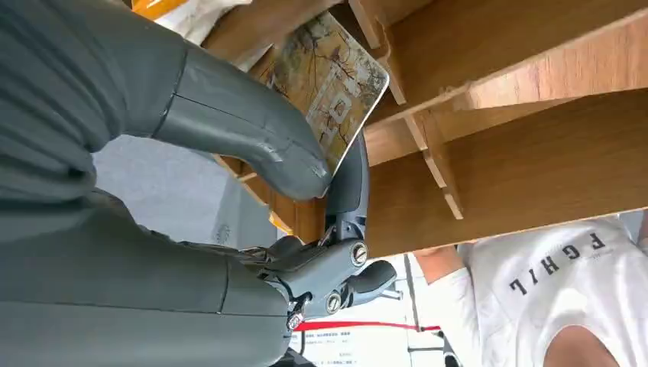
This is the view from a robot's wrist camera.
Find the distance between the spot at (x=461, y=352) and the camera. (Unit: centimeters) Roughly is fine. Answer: I'd say 70 centimeters.
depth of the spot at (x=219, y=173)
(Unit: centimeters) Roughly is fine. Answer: The depth is 196 centimeters.
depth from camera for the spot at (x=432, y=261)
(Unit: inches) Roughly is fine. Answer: About 29 inches.
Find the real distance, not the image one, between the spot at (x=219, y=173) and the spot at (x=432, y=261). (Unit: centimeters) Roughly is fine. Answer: Approximately 151 centimeters.
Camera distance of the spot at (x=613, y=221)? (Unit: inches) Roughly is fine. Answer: Roughly 27 inches from the viewpoint.
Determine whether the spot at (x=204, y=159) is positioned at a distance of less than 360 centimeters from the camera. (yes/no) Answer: Yes
